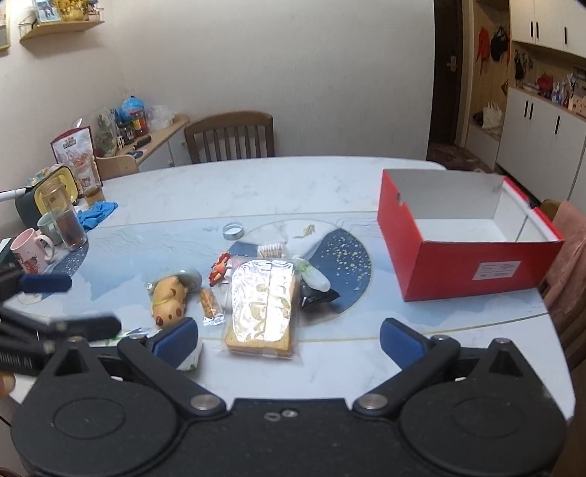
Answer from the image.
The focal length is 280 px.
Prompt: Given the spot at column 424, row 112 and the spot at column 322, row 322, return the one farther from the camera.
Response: The spot at column 424, row 112.

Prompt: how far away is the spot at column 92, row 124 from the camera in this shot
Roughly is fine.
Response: ~0.92 m.

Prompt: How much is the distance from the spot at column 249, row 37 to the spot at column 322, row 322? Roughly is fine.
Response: ~1.34 m.

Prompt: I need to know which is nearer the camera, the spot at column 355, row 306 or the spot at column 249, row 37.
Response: The spot at column 355, row 306.

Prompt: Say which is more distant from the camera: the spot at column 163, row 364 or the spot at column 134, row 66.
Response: The spot at column 134, row 66.

